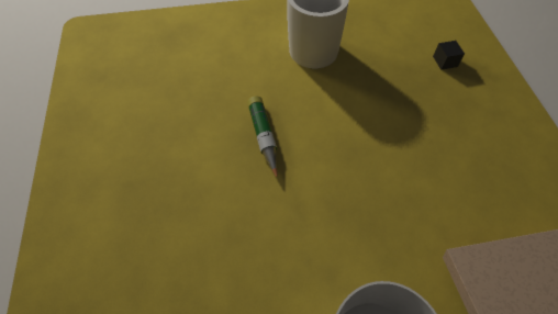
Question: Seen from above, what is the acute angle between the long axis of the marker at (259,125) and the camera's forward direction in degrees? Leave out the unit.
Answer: 13

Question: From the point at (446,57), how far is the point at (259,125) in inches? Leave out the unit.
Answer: 9

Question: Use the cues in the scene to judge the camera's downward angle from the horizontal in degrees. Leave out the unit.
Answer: 61

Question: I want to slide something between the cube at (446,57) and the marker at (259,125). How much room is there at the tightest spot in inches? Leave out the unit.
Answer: 8

